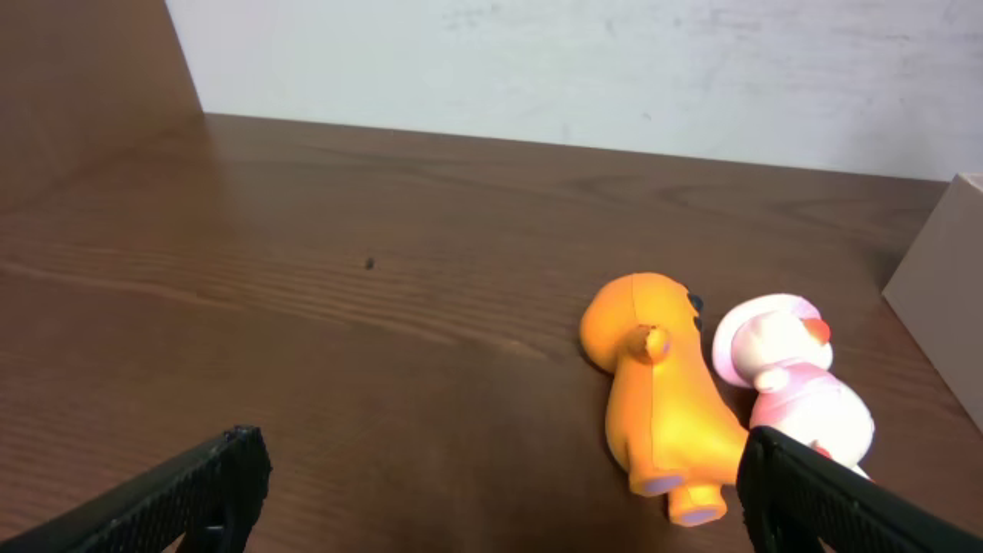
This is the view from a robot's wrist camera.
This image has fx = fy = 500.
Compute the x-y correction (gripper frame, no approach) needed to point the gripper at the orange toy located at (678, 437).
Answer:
Right 8.2 centimeters; down 9.0 centimeters.
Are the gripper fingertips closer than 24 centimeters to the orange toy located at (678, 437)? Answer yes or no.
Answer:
Yes.
